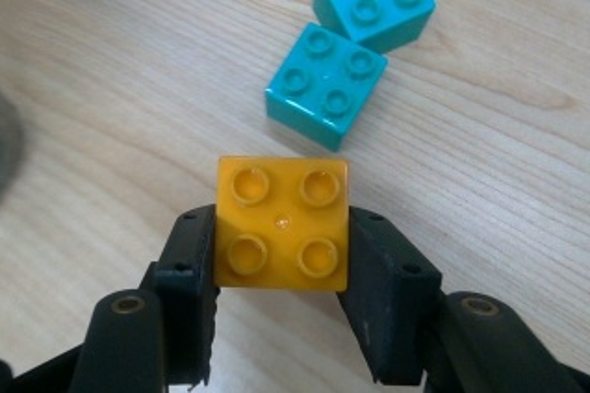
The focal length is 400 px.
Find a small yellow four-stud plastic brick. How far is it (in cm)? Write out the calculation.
Position in the image: (281, 230)
Opposite edges: (279, 288), (284, 158)
Span in the image = √((284 - 279)² + (288 - 158)²) = 130 px
True span ≈ 3.2 cm
Depth = focal length × true span / span in the image = 400 × 3.2 / 130 = 9.8 cm
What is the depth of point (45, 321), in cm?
15.3
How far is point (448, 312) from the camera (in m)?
0.070
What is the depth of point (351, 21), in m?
0.141
